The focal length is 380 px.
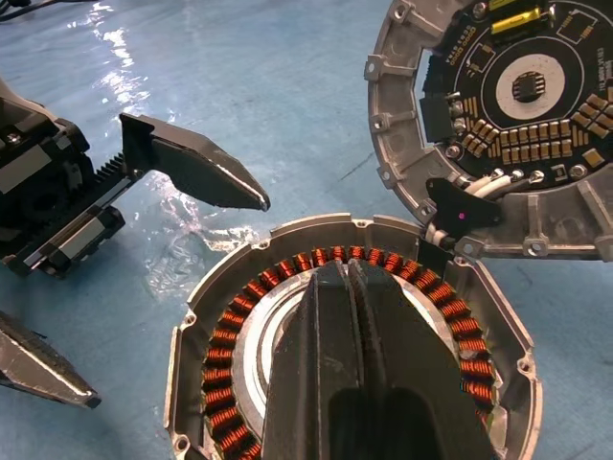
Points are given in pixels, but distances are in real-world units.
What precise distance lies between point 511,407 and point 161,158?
0.486 feet

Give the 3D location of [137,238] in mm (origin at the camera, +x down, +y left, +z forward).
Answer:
(4, 84, 195)

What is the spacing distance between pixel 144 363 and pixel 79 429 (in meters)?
0.029

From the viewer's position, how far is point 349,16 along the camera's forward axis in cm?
37.0

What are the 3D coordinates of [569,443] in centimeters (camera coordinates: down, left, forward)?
(6.2, -7.8, 10.9)

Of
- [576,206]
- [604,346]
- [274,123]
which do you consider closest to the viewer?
[576,206]

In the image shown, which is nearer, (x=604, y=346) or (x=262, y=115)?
(x=604, y=346)

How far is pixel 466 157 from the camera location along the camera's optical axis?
115 mm

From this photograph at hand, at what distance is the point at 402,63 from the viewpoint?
0.379 feet

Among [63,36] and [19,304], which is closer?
[19,304]

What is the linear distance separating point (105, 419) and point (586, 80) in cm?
17.7

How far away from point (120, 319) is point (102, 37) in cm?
41.5

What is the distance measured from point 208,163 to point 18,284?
12.4 cm

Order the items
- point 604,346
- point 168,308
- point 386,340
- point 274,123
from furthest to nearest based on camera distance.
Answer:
point 274,123 → point 168,308 → point 604,346 → point 386,340

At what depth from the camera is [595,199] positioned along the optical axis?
92mm

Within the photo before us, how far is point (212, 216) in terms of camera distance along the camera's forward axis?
7.79 inches

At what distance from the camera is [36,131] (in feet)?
0.454

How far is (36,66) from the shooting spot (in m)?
0.403

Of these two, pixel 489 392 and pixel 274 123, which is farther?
pixel 274 123

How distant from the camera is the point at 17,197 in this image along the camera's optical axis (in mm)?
146

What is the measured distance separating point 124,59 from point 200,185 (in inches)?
12.06

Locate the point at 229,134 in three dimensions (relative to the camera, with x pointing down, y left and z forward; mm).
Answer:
(-64, 47, 253)

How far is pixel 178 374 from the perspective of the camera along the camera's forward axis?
107 mm
